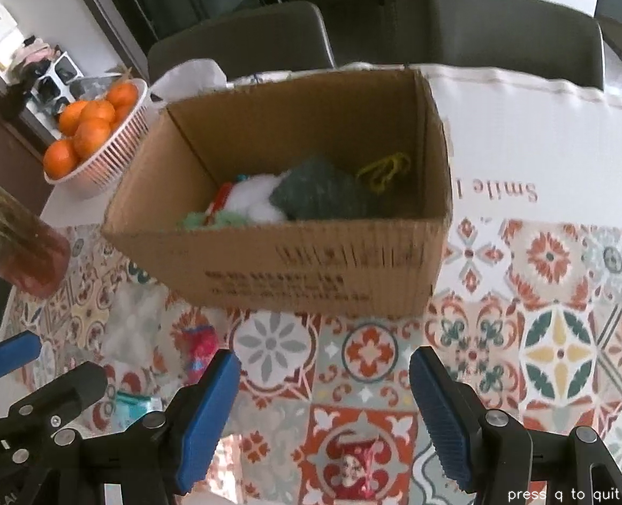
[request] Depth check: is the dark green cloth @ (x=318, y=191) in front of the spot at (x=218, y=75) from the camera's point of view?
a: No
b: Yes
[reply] b
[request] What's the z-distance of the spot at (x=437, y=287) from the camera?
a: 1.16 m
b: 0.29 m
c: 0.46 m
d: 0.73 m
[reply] b
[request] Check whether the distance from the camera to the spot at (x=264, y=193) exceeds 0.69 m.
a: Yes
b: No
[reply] b
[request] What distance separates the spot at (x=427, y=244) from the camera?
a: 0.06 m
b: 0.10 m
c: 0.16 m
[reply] c
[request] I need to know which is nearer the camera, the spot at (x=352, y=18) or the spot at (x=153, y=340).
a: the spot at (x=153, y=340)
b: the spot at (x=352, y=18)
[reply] a
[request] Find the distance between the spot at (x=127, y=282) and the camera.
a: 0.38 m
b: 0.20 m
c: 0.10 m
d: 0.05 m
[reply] a
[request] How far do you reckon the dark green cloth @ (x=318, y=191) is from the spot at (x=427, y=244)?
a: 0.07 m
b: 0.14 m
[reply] b
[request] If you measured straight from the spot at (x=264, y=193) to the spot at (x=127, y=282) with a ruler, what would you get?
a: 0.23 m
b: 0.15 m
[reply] a
